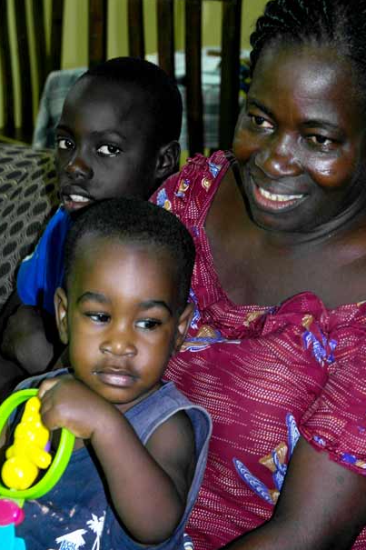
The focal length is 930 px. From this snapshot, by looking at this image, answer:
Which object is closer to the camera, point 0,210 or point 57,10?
point 0,210

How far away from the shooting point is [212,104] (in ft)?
11.6

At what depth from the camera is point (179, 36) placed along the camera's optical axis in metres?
5.98

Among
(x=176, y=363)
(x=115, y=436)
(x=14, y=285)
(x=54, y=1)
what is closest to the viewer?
(x=115, y=436)

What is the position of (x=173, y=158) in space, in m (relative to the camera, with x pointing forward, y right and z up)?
(1.89, -0.02, 0.23)

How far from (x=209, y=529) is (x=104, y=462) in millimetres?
242

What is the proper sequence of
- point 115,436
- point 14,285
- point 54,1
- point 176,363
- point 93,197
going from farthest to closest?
1. point 54,1
2. point 14,285
3. point 93,197
4. point 176,363
5. point 115,436

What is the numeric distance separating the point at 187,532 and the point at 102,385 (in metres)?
0.26

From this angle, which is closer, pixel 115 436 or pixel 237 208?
pixel 115 436

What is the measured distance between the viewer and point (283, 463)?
3.93 ft

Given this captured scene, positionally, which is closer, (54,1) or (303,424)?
(303,424)

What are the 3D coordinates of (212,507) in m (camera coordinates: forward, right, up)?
(1.26, 0.04, -0.32)

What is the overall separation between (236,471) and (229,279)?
292 mm

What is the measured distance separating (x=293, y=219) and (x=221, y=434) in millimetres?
299

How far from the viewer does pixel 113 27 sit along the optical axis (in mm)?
5870

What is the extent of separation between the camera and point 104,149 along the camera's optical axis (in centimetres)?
176

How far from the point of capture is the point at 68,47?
5.94 meters

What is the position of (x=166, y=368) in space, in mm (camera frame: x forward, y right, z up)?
(1314, -23, -132)

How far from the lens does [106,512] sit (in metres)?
1.18

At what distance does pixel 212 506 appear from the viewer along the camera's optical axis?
1.27 metres

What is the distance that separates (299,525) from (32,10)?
3.66 metres

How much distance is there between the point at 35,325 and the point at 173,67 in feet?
5.54

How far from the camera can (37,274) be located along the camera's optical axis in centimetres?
193
